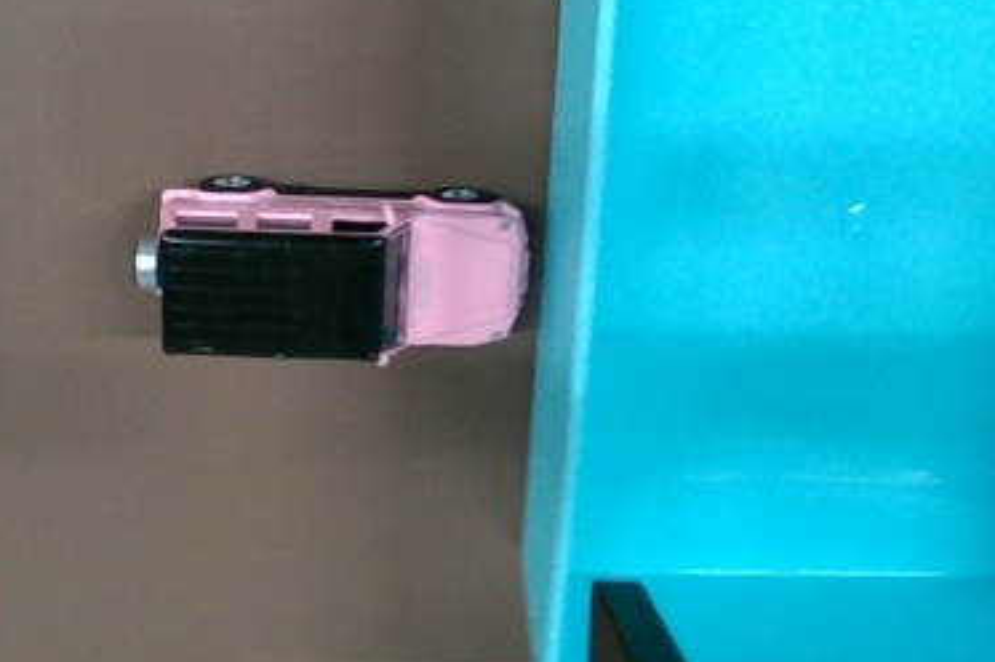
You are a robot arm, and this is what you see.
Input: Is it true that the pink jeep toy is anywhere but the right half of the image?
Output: yes
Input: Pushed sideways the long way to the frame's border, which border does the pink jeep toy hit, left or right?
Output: right
